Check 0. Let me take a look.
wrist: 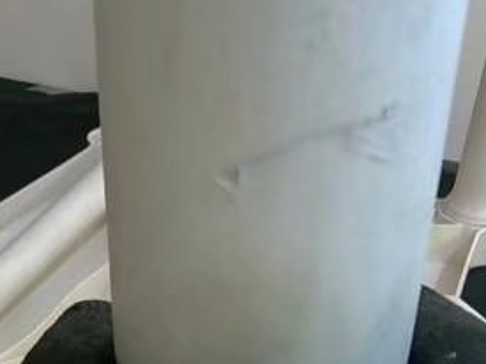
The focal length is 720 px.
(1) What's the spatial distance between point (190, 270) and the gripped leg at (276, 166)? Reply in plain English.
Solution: The distance is about 1.2 cm.
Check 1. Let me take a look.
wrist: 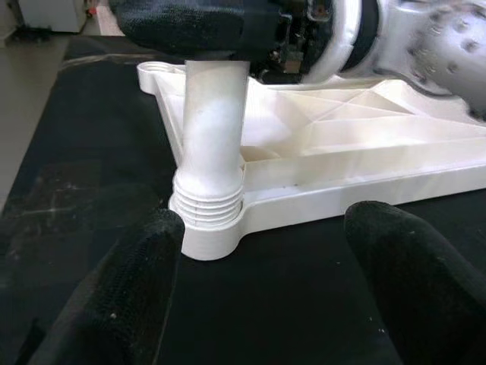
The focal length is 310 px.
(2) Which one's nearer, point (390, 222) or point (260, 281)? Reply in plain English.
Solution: Point (390, 222) is nearer the lens.
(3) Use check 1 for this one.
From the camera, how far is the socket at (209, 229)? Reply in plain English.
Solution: Maybe 22.1 cm.
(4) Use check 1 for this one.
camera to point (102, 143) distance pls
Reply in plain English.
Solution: 35.1 cm from the camera.
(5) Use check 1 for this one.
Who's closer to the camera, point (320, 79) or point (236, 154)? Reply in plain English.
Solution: Point (320, 79) sits closer.
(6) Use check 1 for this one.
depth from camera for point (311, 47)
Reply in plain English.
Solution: About 16.6 cm.
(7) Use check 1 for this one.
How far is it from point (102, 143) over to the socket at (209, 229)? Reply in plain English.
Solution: The distance is about 20.3 cm.
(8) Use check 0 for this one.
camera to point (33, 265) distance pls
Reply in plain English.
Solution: Estimated at 44.8 cm.
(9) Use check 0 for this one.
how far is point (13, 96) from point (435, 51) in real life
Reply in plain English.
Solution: Around 83.2 cm, point to point.
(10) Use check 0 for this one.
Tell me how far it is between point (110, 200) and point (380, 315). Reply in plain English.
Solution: 2.7 cm or so.
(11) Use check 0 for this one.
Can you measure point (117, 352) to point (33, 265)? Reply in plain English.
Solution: Just about 39.5 cm.
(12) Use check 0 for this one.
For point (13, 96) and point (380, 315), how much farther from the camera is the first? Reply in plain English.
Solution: Roughly 77.3 cm.
